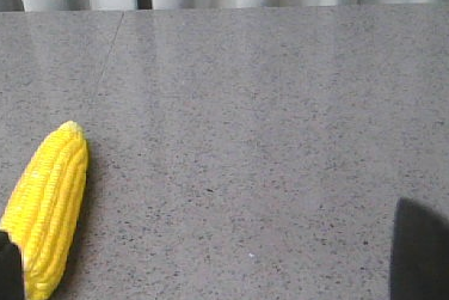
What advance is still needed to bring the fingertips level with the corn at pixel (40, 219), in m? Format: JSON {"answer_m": 0.240}
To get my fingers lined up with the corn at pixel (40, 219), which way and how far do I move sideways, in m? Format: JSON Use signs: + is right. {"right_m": -0.110}
